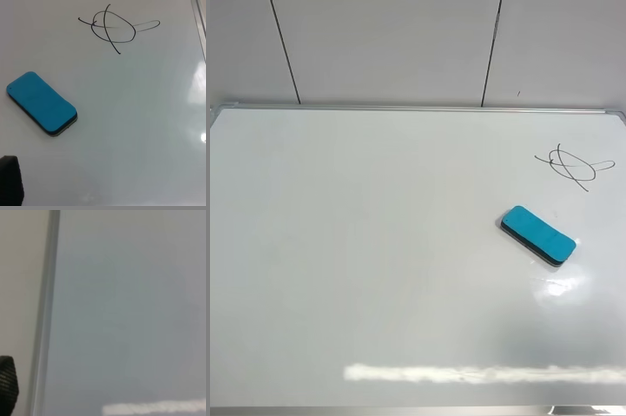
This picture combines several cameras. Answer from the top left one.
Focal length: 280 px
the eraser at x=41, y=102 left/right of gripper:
Left
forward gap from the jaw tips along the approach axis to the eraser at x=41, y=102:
10.7 in
